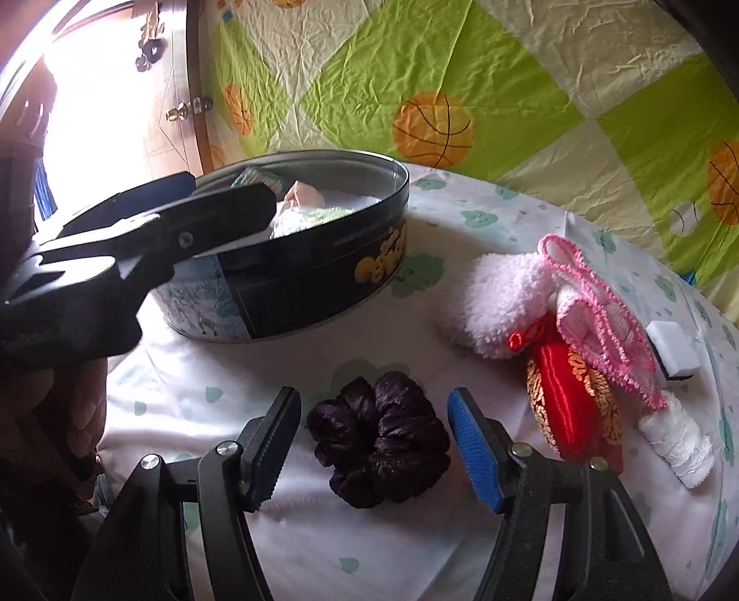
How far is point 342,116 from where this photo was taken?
454 mm

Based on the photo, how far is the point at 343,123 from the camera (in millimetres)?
467

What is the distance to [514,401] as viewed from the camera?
0.460 ft

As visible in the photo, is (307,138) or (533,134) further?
(307,138)

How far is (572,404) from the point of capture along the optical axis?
0.295ft

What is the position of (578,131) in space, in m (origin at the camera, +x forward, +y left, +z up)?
(0.261, -0.298, 0.270)

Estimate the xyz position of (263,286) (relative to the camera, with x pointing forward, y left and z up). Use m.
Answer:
(0.151, 0.061, 0.018)

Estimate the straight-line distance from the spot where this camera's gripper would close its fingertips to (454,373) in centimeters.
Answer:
5.4

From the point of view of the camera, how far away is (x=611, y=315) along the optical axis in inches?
3.96

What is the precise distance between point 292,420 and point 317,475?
0.034 metres

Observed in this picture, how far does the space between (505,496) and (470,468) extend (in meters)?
0.027

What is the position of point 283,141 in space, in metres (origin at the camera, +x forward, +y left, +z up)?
(0.579, 0.219, 0.438)

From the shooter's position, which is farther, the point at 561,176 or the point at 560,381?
the point at 561,176

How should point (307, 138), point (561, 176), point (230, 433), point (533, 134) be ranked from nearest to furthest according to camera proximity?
point (230, 433), point (533, 134), point (561, 176), point (307, 138)

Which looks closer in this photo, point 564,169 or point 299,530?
point 299,530

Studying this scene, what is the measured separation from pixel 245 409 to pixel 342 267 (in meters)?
0.100

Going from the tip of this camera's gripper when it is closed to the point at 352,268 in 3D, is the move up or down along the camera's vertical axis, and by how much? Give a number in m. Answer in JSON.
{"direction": "up", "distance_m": 0.067}

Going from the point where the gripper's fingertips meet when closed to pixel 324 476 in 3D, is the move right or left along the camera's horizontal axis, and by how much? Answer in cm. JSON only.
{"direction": "left", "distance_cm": 2.3}

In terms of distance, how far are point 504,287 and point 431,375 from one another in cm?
6.4

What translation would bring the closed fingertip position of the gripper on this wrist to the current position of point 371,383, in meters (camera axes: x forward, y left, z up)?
(0.023, 0.002, 0.001)

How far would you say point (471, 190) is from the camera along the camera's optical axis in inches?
15.66

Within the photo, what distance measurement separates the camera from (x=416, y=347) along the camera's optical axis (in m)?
0.171

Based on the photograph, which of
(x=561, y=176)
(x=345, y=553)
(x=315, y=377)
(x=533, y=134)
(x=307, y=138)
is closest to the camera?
(x=345, y=553)

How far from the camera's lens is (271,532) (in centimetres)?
9.4

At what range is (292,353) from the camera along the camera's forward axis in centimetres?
17.0

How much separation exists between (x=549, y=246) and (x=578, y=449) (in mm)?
105

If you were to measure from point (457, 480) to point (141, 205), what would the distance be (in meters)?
0.231
